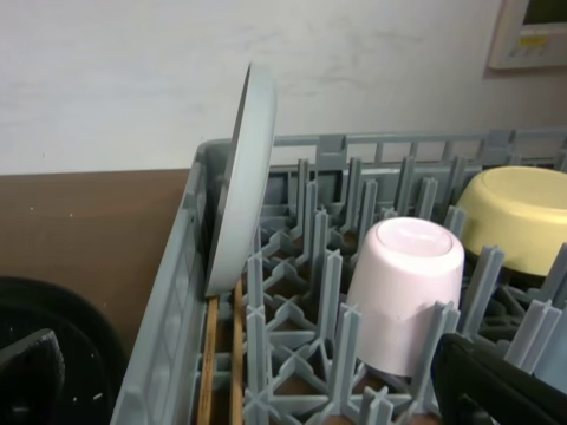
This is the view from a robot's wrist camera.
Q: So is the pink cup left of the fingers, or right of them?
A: right
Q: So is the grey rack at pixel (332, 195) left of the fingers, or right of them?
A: right
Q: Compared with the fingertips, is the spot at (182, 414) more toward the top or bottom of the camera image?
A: bottom
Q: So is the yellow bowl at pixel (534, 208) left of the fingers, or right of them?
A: right
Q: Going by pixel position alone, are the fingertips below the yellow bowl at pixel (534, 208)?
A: yes
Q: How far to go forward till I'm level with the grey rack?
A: 36.0 cm
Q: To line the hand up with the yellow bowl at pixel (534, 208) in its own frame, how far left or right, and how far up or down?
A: right by 21.9 cm, down by 4.5 cm
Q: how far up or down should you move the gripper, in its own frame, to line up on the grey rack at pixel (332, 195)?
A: down by 10.4 cm
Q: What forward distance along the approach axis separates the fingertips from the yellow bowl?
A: 19.0 cm
